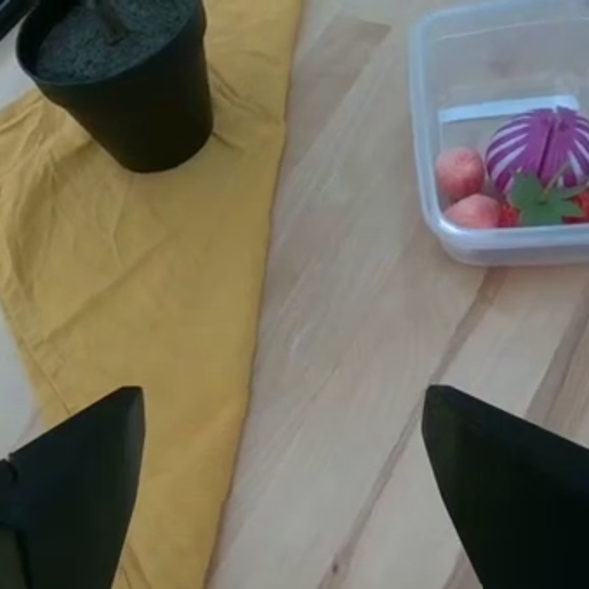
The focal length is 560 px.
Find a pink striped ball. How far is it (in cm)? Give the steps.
Location: (548, 138)
Opposite edges: (538, 109), (546, 182)
Size in the image = sqrt((546 - 538)^2 + (182 - 109)^2) = 73 px
Actual size: about 4.0 cm
Depth = focal length * actual size / size in the image = 560 * 4.0 / 73 = 30.7 cm
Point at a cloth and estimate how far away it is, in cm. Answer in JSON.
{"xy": [125, 252], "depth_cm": 37.4}
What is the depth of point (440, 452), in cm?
9.9
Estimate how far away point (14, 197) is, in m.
0.41
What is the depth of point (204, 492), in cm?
28.0
